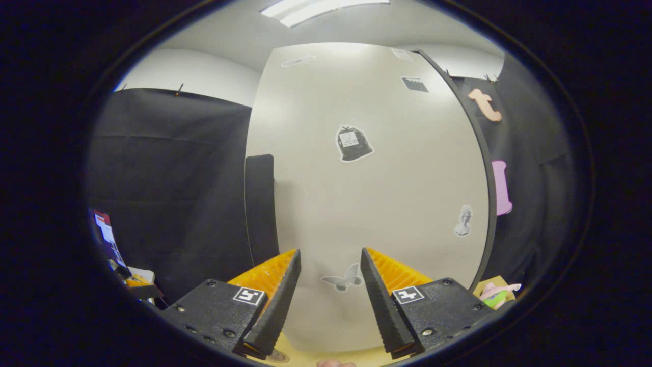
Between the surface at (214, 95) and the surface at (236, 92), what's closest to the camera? the surface at (214, 95)
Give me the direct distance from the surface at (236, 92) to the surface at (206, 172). ~807 millimeters
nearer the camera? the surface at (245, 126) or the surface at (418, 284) the surface at (418, 284)
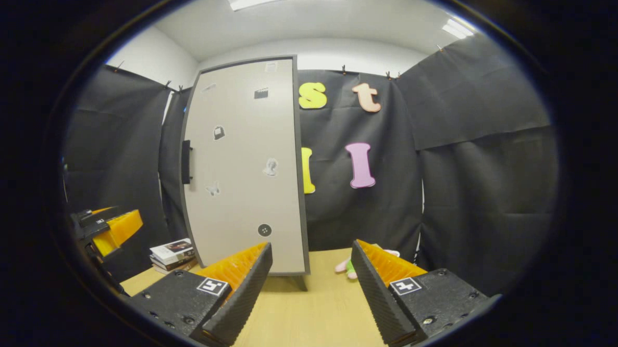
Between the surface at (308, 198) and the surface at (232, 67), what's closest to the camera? the surface at (232, 67)
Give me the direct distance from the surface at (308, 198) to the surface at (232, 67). ~827 millimeters
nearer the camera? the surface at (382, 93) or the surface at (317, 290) the surface at (317, 290)
